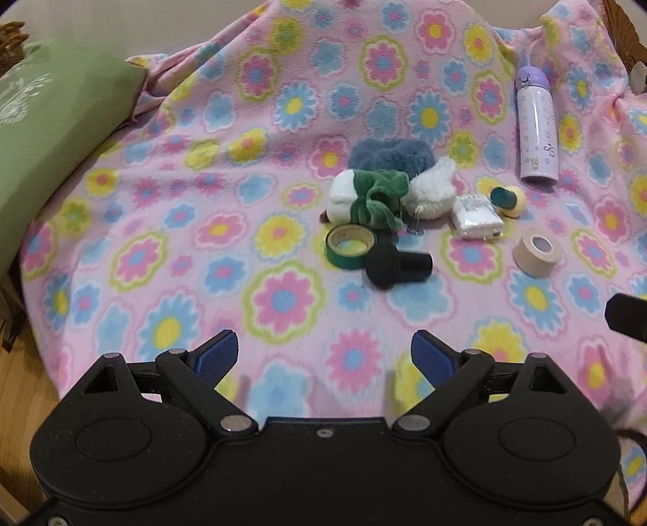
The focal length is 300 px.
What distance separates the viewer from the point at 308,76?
0.361 meters

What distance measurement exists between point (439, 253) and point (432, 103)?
9.01 inches

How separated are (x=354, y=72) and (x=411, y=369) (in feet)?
1.207

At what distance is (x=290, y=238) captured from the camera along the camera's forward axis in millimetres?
298

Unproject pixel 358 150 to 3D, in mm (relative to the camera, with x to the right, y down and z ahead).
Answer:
(39, -138, 347)

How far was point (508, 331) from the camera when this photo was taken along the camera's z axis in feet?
0.676

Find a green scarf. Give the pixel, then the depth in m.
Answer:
(364, 198), 0.275 m

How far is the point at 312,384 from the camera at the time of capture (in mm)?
196

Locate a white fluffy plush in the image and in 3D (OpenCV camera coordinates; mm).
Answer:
[431,188], at (103, -74, 277)

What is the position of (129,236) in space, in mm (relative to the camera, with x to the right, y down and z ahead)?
(-227, -31, 293)

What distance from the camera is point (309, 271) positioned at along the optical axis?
10.57 inches

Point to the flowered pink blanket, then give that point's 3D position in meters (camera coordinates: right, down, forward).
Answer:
(182, 211), at (-0.174, -0.064, 0.331)

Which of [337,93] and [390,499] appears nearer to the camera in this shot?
[390,499]

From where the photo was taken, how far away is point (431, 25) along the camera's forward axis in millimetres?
304

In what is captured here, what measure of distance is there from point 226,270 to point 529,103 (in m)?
0.468

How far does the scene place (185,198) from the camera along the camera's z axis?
34.3cm

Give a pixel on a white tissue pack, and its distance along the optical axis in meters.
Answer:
(477,217), 0.275 meters

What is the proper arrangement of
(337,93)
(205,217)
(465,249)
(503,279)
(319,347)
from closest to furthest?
(319,347) → (503,279) → (465,249) → (205,217) → (337,93)

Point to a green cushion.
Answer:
[53,146]

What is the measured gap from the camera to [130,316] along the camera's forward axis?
234mm

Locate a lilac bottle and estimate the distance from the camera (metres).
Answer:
[536, 126], 0.324 metres

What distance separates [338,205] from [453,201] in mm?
116

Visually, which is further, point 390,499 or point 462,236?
point 462,236
